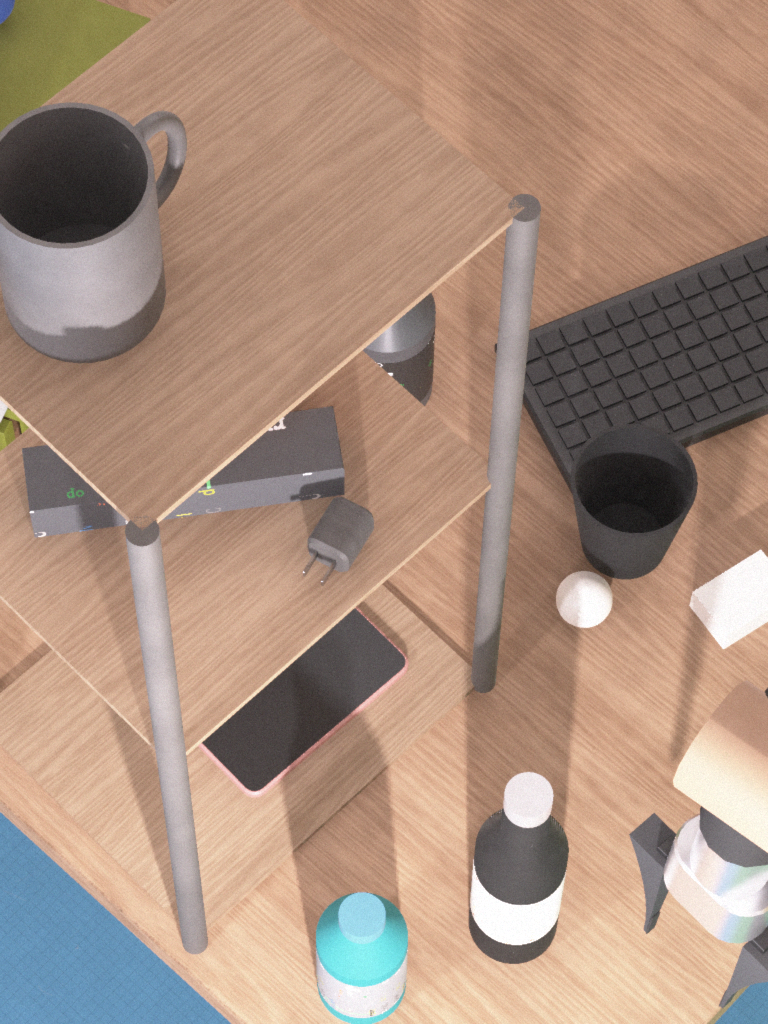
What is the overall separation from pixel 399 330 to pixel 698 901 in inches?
20.10

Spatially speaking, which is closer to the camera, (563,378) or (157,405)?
(157,405)

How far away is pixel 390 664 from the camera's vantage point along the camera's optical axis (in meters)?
2.31

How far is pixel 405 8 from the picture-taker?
257.2cm

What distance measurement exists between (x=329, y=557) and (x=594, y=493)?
0.40 m

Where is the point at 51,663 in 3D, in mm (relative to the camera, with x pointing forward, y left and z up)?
(2315, 232, -106)

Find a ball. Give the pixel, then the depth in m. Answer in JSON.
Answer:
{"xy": [584, 599], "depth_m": 2.305}

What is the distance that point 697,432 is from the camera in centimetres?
239.2

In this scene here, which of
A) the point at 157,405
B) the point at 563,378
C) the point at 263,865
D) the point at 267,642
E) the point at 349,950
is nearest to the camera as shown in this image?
the point at 157,405

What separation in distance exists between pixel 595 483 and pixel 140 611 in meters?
0.67

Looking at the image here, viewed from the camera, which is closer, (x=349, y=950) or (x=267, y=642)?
(x=267, y=642)

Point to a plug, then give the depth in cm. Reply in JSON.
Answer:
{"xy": [339, 536], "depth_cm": 198.6}

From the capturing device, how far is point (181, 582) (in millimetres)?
2001

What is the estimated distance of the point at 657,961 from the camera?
7.307ft

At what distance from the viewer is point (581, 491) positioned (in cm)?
232.2

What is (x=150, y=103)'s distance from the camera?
1.78 m

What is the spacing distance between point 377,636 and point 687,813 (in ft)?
0.81

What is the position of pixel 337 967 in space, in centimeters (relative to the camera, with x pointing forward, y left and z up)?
(212.2, 3.0, -29.2)

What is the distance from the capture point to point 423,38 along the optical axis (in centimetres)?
256.0
